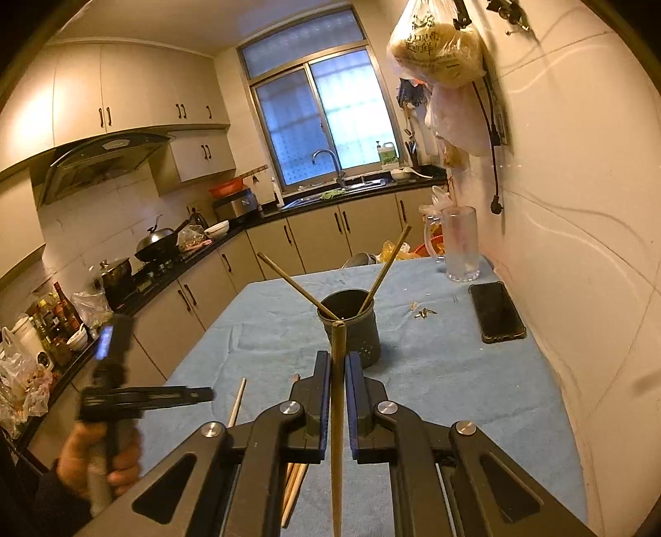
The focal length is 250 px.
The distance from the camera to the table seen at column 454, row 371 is 314 millimeters.
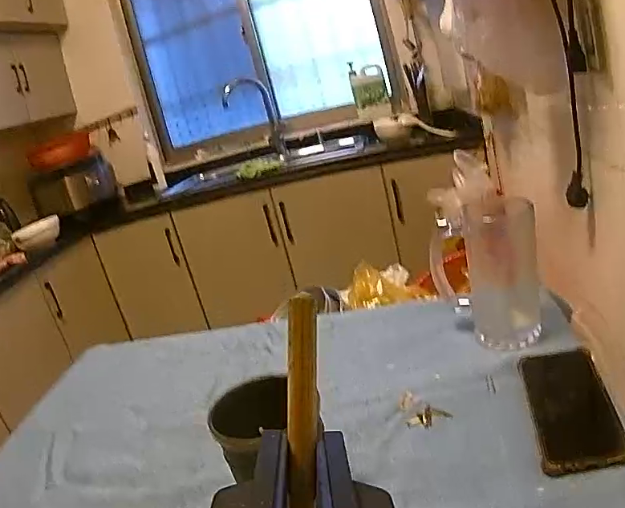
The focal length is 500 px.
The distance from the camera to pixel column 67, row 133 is 2154 millimeters.
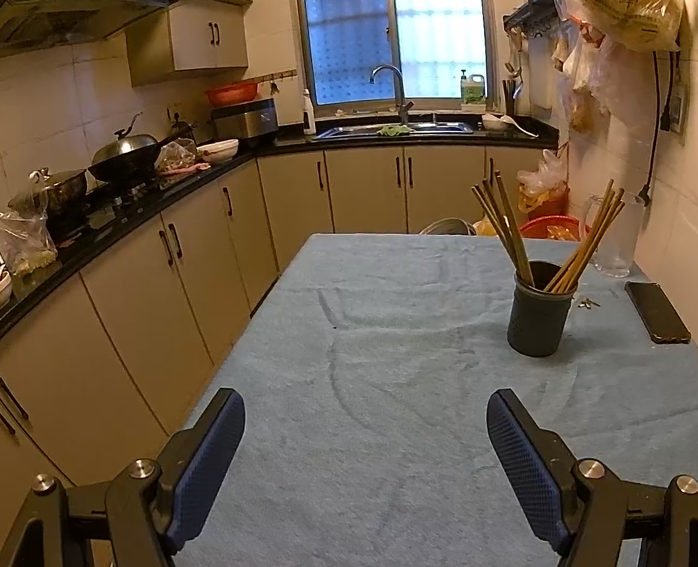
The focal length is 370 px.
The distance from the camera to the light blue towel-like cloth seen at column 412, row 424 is 363 millimeters.
